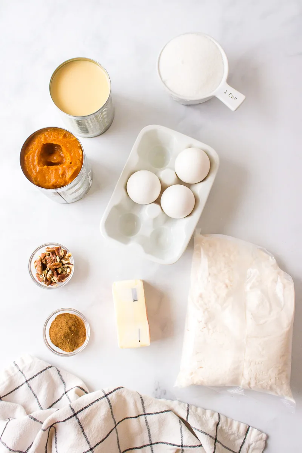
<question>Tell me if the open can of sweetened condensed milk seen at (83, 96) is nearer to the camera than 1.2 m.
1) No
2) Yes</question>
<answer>2</answer>
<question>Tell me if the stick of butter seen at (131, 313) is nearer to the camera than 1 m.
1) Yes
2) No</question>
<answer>1</answer>
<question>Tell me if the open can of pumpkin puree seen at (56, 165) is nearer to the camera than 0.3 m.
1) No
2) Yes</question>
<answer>1</answer>
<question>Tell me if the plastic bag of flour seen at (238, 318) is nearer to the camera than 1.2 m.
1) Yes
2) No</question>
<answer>1</answer>
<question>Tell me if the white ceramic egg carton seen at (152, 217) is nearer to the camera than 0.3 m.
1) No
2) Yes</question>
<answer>1</answer>
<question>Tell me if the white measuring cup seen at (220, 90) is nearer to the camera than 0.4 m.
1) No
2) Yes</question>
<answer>1</answer>
